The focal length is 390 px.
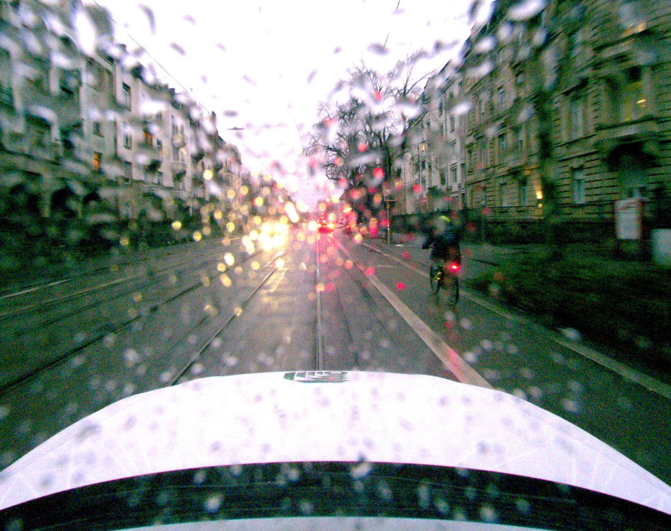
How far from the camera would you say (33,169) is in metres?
19.5

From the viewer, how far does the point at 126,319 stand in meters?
6.43

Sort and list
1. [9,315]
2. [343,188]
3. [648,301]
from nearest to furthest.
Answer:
[648,301] → [9,315] → [343,188]

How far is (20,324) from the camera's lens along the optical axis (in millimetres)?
6294

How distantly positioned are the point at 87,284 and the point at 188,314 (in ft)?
20.4

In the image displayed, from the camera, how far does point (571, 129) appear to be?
22919mm

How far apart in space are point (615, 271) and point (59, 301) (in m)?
10.6

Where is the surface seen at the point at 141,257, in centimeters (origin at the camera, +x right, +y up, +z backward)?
(-972, 41, -1901)

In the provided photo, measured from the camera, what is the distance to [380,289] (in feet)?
29.4

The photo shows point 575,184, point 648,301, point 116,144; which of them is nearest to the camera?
point 648,301

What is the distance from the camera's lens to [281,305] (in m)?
7.40

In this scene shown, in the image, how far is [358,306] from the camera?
738cm

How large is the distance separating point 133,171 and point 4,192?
18.5m

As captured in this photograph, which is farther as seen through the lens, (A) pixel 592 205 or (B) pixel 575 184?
(B) pixel 575 184

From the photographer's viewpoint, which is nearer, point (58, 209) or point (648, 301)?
point (648, 301)

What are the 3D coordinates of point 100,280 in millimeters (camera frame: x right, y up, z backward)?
(-7241, -455, -11716)

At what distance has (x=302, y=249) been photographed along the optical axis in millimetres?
21396

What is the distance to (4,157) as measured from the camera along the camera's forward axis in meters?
17.6

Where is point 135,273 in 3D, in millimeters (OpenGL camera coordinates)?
(-6953, -254, -13243)

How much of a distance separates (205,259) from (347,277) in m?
8.84

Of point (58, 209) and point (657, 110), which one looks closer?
point (657, 110)

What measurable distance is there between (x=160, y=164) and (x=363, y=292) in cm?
3724

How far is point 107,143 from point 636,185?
1402 inches
